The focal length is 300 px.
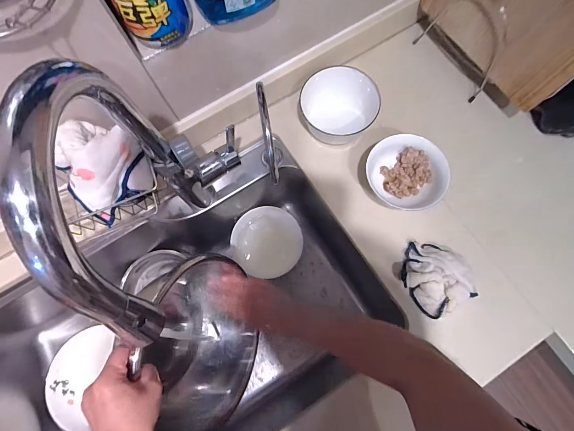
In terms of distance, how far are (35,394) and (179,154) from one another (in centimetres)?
59.0

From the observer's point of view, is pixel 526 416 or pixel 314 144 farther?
pixel 526 416

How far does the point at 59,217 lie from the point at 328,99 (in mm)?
441

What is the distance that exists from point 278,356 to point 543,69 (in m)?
0.685

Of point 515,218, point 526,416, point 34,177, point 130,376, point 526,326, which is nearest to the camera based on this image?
point 34,177

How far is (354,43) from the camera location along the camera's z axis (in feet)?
1.861

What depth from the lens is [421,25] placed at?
60.1 cm

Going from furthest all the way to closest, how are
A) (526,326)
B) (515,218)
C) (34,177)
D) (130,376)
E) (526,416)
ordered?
(526,416) > (515,218) > (526,326) > (130,376) > (34,177)

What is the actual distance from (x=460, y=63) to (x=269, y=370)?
0.705m

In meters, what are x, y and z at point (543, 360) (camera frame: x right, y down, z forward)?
(0.469, 0.264, 0.554)

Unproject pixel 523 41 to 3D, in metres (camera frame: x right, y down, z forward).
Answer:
(0.355, -0.261, 0.455)

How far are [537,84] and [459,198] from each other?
227 mm

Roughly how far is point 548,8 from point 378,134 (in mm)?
270

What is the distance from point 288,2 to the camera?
478 mm

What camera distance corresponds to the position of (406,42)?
596mm

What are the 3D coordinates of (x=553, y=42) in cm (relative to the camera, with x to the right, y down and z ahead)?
(36.9, -24.0, 42.1)

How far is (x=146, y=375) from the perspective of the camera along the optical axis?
1.094 feet

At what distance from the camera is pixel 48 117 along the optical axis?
0.614ft

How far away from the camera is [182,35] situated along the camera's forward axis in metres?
0.381

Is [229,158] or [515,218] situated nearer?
[229,158]

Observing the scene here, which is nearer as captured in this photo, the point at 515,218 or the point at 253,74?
the point at 253,74

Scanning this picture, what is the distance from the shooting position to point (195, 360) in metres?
0.537

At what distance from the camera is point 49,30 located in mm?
300
